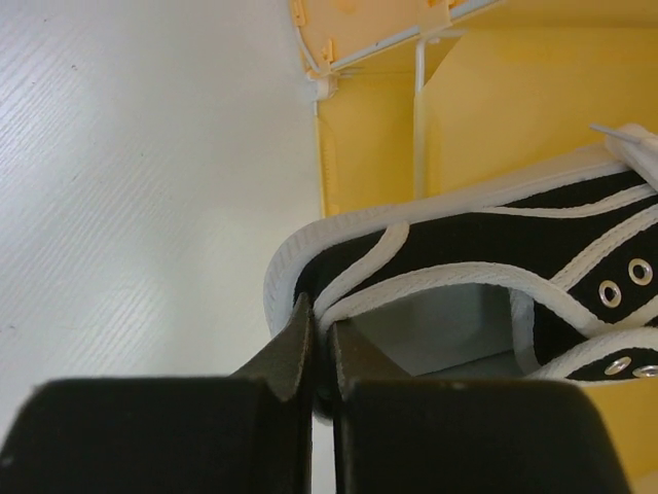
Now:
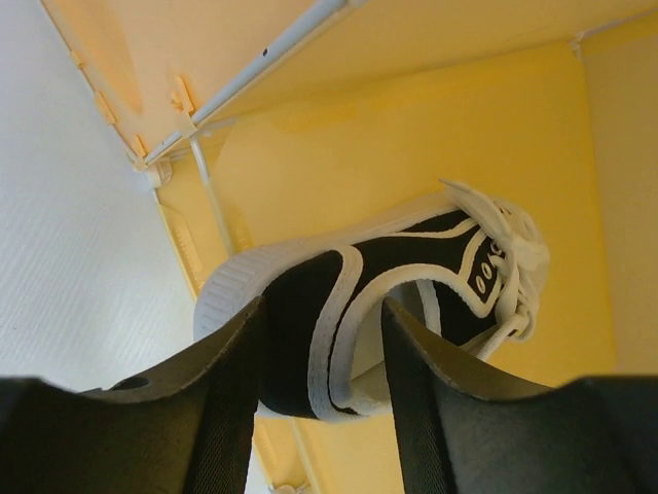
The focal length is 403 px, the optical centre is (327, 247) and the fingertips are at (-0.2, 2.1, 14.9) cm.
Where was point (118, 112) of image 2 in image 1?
[311, 14]
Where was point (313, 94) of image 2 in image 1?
[547, 24]
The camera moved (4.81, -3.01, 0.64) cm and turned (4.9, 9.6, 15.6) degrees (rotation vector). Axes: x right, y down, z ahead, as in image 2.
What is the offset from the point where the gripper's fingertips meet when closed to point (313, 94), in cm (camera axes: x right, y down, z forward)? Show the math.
Same point in image 1: (547, 24)
Lens distortion: small
With the camera's turn undone = (547, 24) rotated by (-4.9, -9.6, -15.6) degrees = (404, 42)
Shift in x = 404 - 313 = 91 px
Pixels from centre = 404 - 327 = 77 px
Depth = (focal length * move right - pixels from centre * move ahead) / shift = (403 * 4.81 - 77 * 0.64) / 91 = (1938.43 - 49.28) / 91 = 1889.15 / 91 = 20.8 cm
Right of the camera = (x - centre x) * depth / focal length = (313 - 327) * 20.8 / 403 = -0.7 cm
Down from the camera = (y - centre y) * depth / focal length = (94 - 247) * 20.8 / 403 = -7.9 cm
Offset = (right, down, depth) - fingertips = (-0.7, -7.9, 20.8) - (-0.2, 2.1, 14.9) = (-0.5, -10.0, 5.9) cm
Would the fingertips close on that exact spot? no
